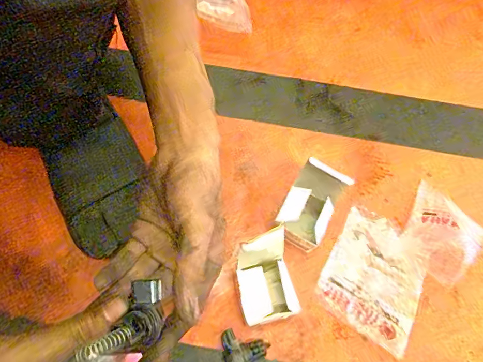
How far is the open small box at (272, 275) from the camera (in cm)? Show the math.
Edges: (257, 236), (276, 320)
Real span ≈ 9.7 cm
Span in pixels = √((276 - 257)² + (320 - 236)²) = 86 px
Focal length ≈ 360 px
Depth = focal length · real span / span in pixels = 360 · 9.7 / 86 = 40.6 cm
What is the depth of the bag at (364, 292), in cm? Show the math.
Edges: (392, 223), (344, 323)
Real span ≈ 13.1 cm
Span in pixels = √((392 - 344)² + (323 - 223)²) = 111 px
Depth = focal length · real span / span in pixels = 360 · 13.1 / 111 = 42.5 cm
